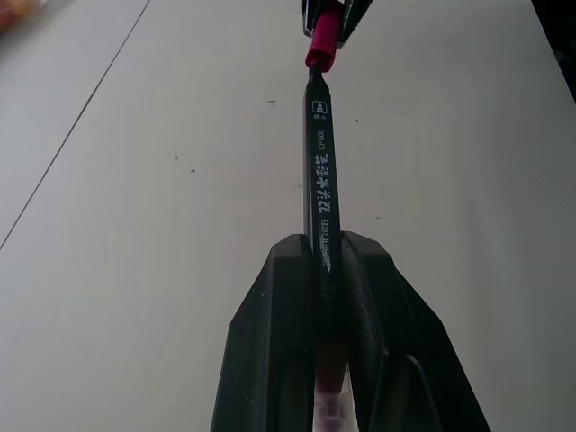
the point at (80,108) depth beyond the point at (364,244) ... 0.226 m
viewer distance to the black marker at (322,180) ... 0.098 m
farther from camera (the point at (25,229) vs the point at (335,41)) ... the point at (25,229)
